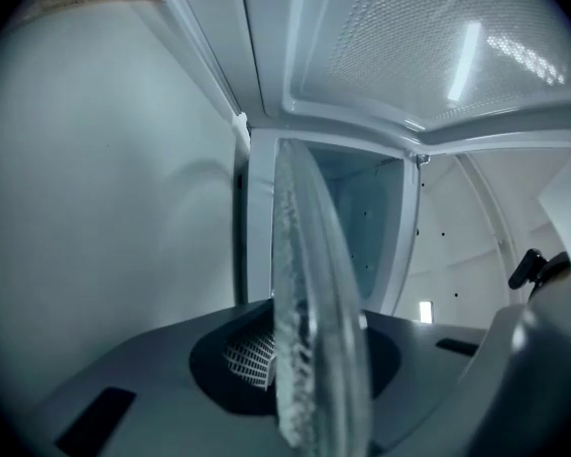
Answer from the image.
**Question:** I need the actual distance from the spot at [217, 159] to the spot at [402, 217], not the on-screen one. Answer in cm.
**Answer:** Best guess: 23.0 cm.

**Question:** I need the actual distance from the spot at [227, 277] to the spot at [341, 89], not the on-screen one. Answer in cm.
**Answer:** Best guess: 20.2 cm.

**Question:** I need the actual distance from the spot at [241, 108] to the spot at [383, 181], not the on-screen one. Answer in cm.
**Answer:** Best guess: 22.4 cm.

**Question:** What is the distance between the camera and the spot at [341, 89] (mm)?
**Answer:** 81 mm from the camera.

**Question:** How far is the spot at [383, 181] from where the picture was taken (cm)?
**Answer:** I'd say 21.1 cm.

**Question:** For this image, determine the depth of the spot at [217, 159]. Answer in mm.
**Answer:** Looks like 120 mm.

